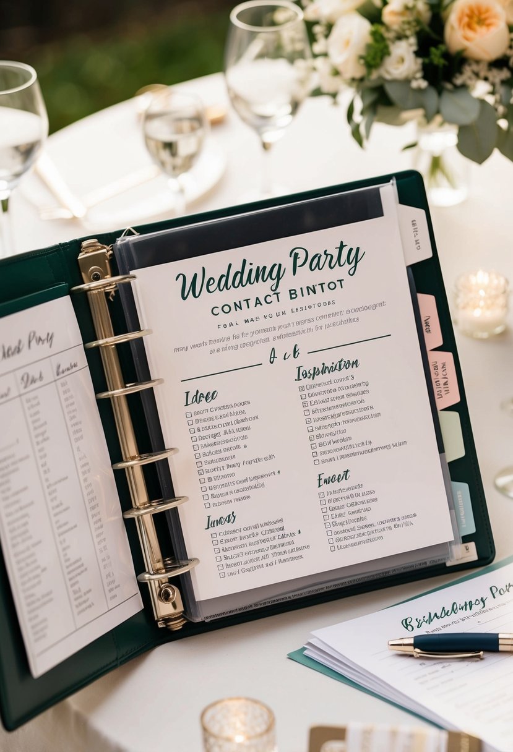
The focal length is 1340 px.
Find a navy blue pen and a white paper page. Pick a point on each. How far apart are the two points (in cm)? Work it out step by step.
Navy blue pen: at (453, 645), depth ≈ 98.8 cm
White paper page: at (295, 403), depth ≈ 105.3 cm
Gap across the image ≈ 21.1 cm
Depth gap = 105.3 − 98.8 = 6.5 cm
Straight-line distance = √(gap across the image² + depth gap²) = √(21.1² + 6.5²) = 22.1 cm
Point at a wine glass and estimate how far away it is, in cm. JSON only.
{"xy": [174, 135], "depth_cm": 138.2}
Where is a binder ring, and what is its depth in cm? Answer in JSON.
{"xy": [130, 389], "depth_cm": 101.9}
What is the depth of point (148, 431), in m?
1.037
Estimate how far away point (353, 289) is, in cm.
106.1
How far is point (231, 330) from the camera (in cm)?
104.3
